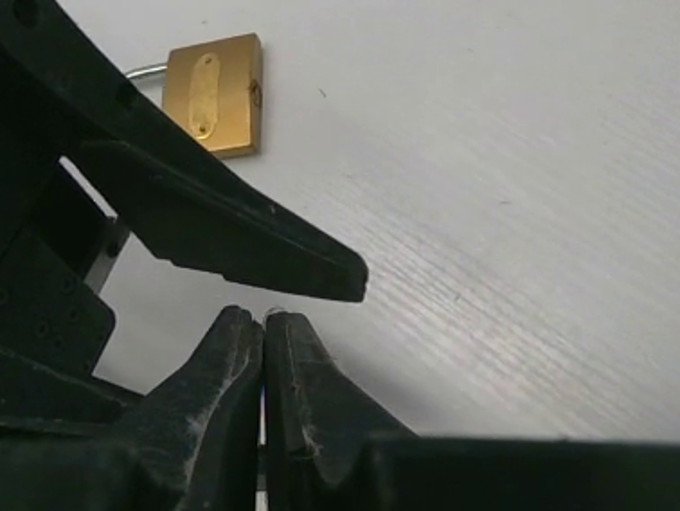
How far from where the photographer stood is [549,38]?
33.3 cm

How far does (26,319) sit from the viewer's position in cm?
18.2

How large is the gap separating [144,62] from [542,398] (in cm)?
27.5

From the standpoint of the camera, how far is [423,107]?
339 mm

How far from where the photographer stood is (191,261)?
8.53 inches

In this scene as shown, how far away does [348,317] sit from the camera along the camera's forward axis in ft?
1.041

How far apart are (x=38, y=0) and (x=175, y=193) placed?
0.058 meters

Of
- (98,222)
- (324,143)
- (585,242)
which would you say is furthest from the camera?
(324,143)

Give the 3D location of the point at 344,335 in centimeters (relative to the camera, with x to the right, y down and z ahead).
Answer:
(0.1, 3.5, 31.5)

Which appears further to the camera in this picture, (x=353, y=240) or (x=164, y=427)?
(x=353, y=240)

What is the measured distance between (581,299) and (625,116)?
84mm

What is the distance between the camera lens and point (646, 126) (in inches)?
12.17

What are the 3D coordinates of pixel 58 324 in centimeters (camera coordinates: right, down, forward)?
(-7.9, 1.9, 19.2)

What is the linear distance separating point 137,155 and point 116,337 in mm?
190

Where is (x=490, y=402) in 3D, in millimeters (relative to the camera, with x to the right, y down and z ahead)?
(60, 59, 291)

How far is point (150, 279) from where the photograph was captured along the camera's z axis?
13.75 inches

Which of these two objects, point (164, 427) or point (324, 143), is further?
point (324, 143)

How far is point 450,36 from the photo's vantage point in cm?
34.7

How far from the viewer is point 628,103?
1.031 feet

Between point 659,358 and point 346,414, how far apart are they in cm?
22.9

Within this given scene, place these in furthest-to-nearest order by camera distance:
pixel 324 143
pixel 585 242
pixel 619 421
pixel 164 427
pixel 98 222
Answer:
pixel 324 143 > pixel 585 242 > pixel 619 421 > pixel 98 222 > pixel 164 427

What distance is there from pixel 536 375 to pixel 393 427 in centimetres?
21.9

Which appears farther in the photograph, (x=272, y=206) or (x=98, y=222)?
(x=98, y=222)
